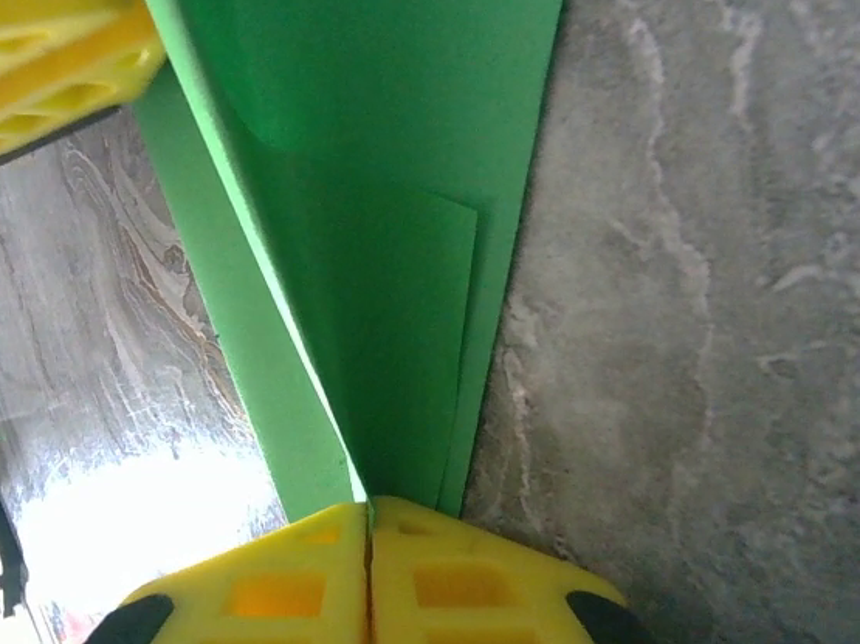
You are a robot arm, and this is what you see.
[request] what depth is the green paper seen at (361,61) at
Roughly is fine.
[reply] approximately 3 in
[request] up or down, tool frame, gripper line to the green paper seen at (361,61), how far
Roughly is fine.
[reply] up by 3 in
